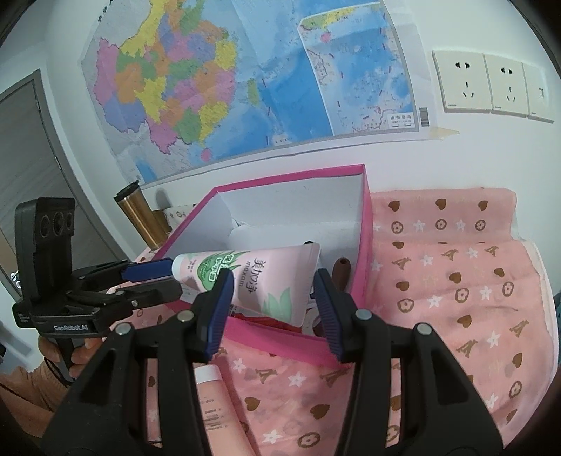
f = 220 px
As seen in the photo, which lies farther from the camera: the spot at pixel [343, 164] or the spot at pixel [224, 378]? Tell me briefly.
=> The spot at pixel [343, 164].
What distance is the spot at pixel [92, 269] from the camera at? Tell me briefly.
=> 160 millimeters from the camera.
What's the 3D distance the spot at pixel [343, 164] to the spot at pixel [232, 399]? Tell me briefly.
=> ~363 millimeters
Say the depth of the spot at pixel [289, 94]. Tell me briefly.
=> It's roughly 282 millimeters from the lens.
